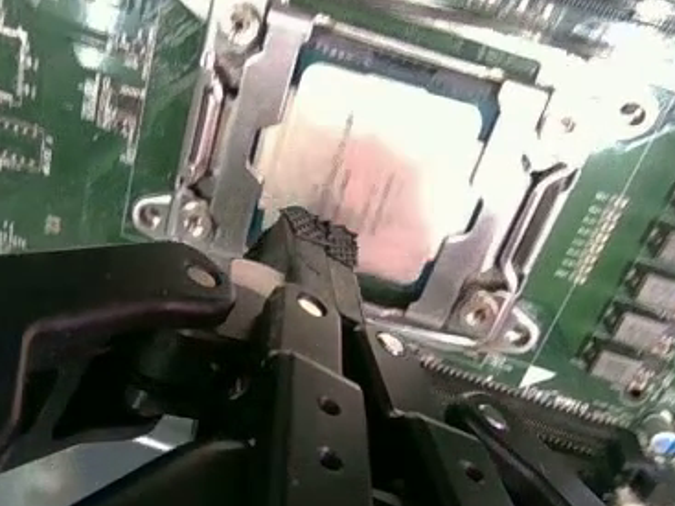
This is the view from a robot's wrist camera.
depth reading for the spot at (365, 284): 6.9 inches
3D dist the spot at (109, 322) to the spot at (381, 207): 3.4 inches
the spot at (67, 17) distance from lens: 6.3 inches
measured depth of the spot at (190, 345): 4.0 inches
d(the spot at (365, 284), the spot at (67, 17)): 3.6 inches
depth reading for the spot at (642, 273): 6.5 inches
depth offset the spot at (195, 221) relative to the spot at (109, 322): 3.3 inches
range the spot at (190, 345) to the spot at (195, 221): 2.9 inches
